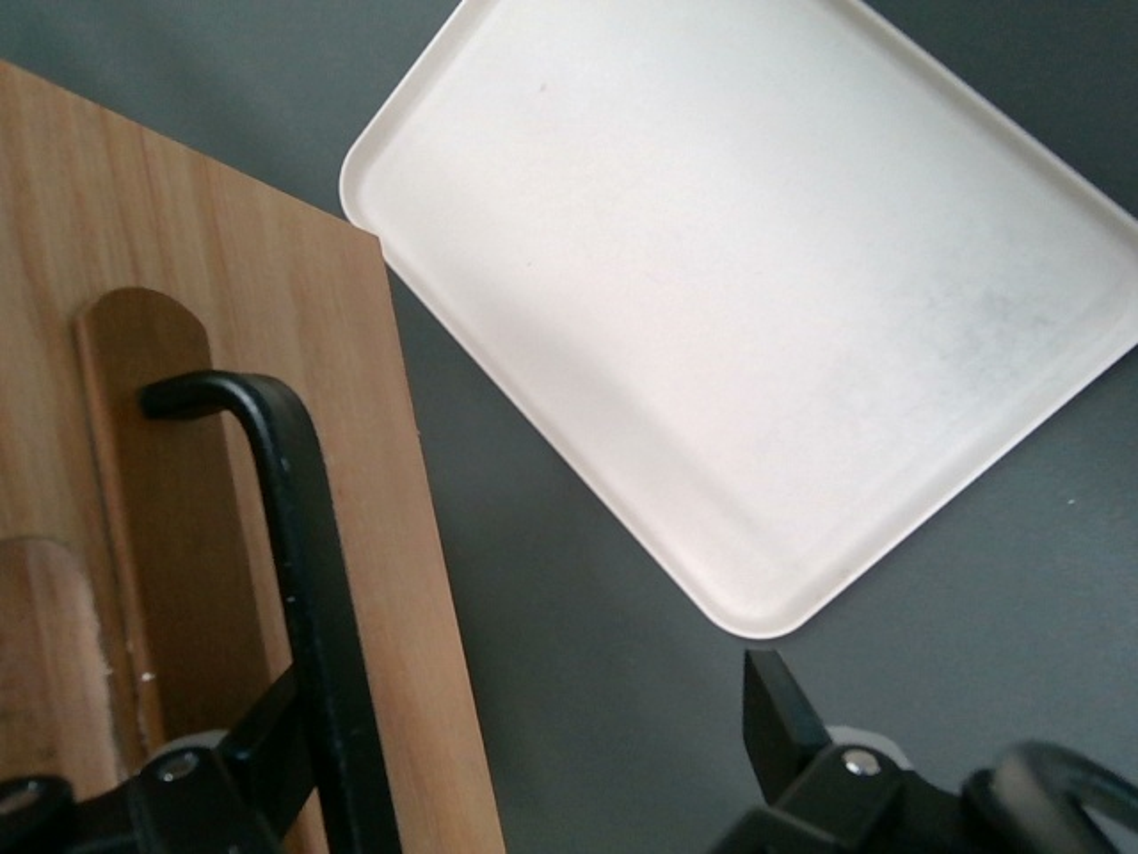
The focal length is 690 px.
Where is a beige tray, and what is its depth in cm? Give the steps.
Pixel: (749, 303)
Edges: (529, 418), (928, 56)
Size in pixels = sqrt((928 - 529)^2 + (418 - 56)^2) = 539 px
Actual size: about 27.2 cm
Depth = focal length * actual size / size in pixels = 690 * 27.2 / 539 = 34.8 cm
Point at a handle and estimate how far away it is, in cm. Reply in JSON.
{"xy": [304, 532], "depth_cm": 12.1}
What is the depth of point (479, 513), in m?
0.417
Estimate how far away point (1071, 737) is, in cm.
32.4
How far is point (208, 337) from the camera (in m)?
0.167
